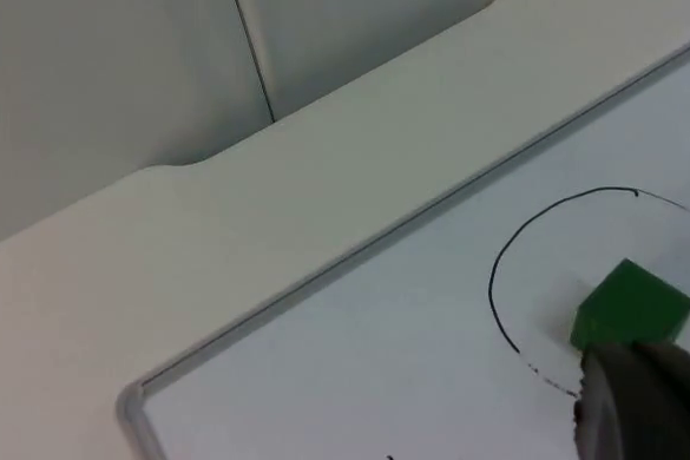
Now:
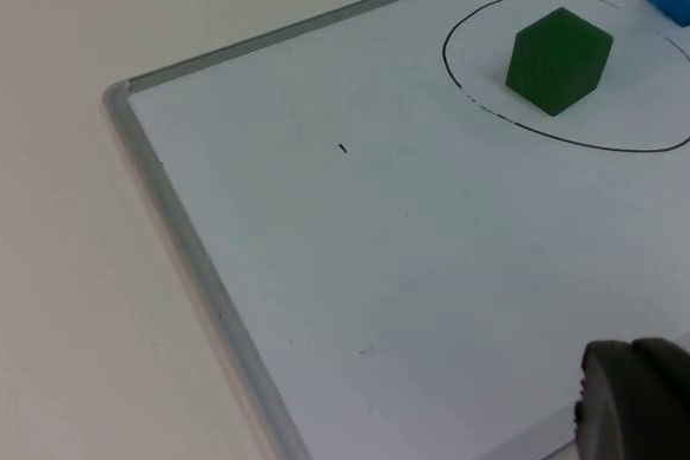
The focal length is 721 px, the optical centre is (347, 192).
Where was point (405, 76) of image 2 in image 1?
[451, 337]
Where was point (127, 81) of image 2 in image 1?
[140, 386]
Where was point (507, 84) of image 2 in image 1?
[572, 343]
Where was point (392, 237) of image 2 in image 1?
out of view
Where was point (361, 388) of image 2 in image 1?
out of view
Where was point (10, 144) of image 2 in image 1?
out of view
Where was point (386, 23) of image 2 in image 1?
[420, 257]
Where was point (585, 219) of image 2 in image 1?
out of view
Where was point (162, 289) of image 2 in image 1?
out of view
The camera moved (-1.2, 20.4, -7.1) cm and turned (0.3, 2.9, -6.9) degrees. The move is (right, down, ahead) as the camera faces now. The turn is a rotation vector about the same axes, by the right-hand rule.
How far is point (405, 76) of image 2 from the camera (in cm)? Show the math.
Match in image 1: (451, 337)
Lens distortion: small
Without the rotation = (451, 337) rotated by (-0.3, -2.9, 6.9) degrees = (396, 349)
Parallax in y = 349 - 76 = 273 px
Pixels from centre = 349 - 192 = 157 px
Depth = (focal length · move down - pixels from centre · move ahead) / parallax = (721 · 20.4 - 157 · (-7.1)) / 273 = (14708.4 - (-1114.7)) / 273 = 15823.1 / 273 = 58.0 cm
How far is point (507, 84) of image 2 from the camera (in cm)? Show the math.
Match in image 1: (572, 343)
Lens distortion: small
Without the rotation = (572, 343) rotated by (-0.3, -2.9, 6.9) degrees = (513, 368)
Parallax in y = 368 - 84 = 284 px
Pixels from centre = 368 - 192 = 176 px
Depth = (focal length · move down - pixels from centre · move ahead) / parallax = (721 · 20.4 - 176 · (-7.1)) / 284 = (14708.4 - (-1249.6)) / 284 = 15958 / 284 = 56.2 cm
